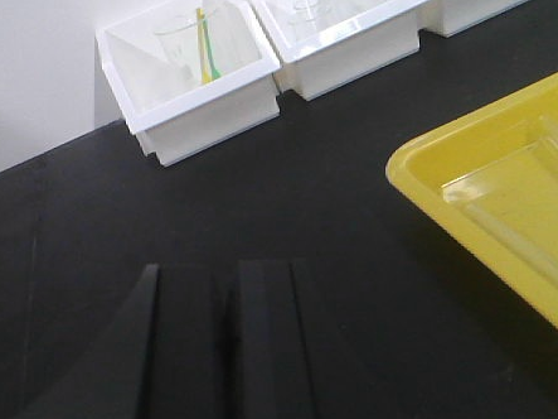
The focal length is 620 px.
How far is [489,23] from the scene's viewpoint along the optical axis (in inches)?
25.06

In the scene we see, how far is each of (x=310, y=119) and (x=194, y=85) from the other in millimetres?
187

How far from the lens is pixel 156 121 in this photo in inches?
22.07

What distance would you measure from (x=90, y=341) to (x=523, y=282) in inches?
10.67

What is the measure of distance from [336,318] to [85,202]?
13.26 inches

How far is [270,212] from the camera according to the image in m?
0.48

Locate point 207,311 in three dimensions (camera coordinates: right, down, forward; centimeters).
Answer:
(-1.1, 1.6, 10.0)

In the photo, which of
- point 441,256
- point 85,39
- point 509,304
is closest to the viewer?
point 509,304

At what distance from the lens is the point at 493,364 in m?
0.30

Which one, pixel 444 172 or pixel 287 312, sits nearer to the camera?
pixel 287 312

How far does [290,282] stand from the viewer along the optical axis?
106 millimetres

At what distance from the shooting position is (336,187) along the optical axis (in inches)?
18.72

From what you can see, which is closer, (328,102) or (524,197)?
(524,197)

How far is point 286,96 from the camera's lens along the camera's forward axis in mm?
650

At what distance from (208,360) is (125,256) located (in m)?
0.42

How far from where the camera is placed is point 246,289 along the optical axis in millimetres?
102

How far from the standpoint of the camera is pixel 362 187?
46.4cm

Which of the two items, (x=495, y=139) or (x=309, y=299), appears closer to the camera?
(x=309, y=299)

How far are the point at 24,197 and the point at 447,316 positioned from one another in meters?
0.49

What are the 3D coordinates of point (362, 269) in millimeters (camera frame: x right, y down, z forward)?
(50, 36, 386)

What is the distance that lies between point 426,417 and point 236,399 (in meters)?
0.23

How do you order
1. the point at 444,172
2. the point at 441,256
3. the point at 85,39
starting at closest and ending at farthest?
the point at 441,256 → the point at 444,172 → the point at 85,39

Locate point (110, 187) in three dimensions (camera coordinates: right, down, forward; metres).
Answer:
(-0.170, -0.022, 0.613)
